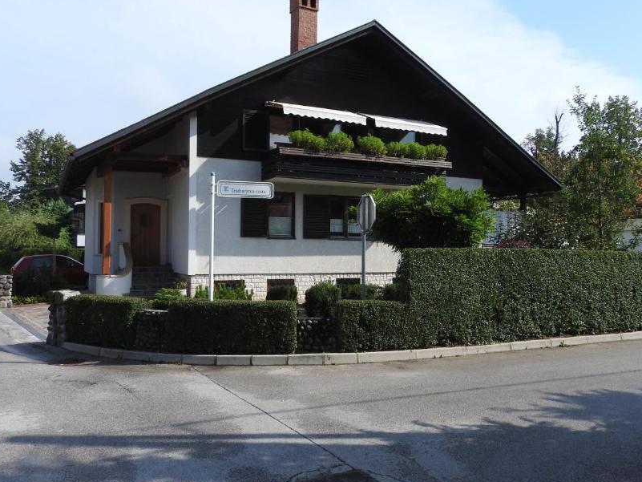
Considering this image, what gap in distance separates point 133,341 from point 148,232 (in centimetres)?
883

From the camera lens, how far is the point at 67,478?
4921 millimetres

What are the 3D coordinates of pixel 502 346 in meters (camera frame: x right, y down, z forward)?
(3.66, 2.12, 11.51)

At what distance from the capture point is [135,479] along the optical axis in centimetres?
488

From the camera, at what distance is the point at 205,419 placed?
6.61 m

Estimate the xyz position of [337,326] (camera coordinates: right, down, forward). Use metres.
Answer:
(0.29, 1.54, 10.34)

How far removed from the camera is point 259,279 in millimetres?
16764

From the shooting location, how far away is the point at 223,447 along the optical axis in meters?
5.65

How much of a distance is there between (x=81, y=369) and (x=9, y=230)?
24.9m

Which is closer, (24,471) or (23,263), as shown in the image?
(24,471)

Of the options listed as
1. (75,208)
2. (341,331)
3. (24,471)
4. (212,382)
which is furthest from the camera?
(75,208)

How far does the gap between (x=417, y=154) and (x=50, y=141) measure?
5466 cm

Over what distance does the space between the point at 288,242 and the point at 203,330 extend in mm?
7384

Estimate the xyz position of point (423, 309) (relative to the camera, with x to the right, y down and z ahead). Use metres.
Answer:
(1.97, 1.30, 10.95)

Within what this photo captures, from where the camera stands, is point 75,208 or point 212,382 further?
point 75,208

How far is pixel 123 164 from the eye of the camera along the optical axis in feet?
58.4

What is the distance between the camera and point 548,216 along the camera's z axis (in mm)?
20159

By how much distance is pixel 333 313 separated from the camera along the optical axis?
34.3 feet

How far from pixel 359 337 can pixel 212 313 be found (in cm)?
264

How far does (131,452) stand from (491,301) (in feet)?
26.8

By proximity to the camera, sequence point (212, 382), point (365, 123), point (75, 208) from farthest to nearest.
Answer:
point (75, 208), point (365, 123), point (212, 382)

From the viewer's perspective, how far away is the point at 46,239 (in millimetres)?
30506

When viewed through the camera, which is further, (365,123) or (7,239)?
(7,239)
